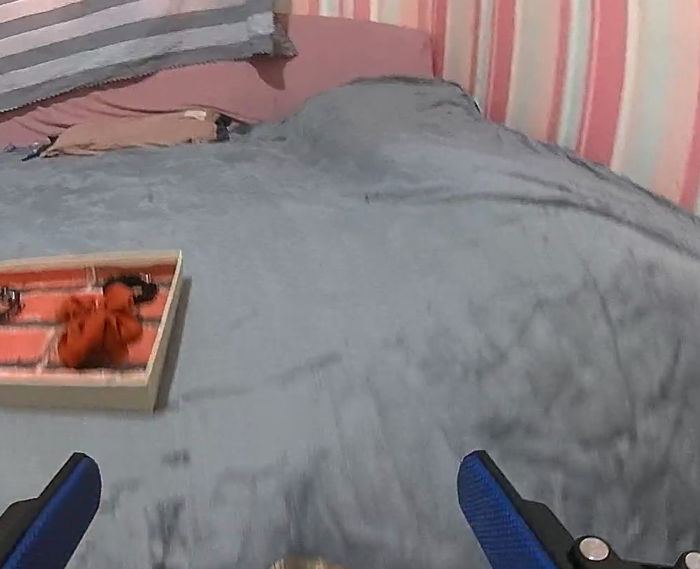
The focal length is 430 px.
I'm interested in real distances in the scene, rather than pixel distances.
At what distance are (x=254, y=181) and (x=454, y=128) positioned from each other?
0.68 metres

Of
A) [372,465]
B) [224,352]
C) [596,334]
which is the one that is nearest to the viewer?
[372,465]

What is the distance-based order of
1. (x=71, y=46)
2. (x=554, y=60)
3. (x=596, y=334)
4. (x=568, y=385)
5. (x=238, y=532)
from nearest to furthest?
(x=238, y=532), (x=568, y=385), (x=596, y=334), (x=554, y=60), (x=71, y=46)

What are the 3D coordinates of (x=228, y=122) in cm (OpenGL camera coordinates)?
(-48.1, 68.8, -168.4)

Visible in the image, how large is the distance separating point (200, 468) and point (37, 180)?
3.592ft

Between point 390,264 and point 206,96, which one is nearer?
point 390,264

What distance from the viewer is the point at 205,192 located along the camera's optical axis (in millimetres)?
844

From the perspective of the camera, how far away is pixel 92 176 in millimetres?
971

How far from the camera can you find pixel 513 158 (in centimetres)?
81.6

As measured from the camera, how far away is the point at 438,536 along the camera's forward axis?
225 millimetres

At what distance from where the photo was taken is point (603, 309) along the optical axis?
0.35 m

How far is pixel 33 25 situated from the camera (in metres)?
1.24

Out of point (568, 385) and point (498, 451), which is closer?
point (498, 451)

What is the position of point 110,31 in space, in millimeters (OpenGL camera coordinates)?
(-919, 1098, -1385)

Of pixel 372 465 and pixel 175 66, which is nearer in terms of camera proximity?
pixel 372 465

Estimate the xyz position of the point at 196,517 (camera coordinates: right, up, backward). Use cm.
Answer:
(-8.7, -13.7, -21.9)

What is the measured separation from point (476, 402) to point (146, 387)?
24.5cm

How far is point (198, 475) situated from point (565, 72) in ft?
4.50

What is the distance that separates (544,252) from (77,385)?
0.46 m

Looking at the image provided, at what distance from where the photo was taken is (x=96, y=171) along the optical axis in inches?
40.27

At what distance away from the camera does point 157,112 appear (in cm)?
160.4

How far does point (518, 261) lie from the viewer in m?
0.44

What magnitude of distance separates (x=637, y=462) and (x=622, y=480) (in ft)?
0.06
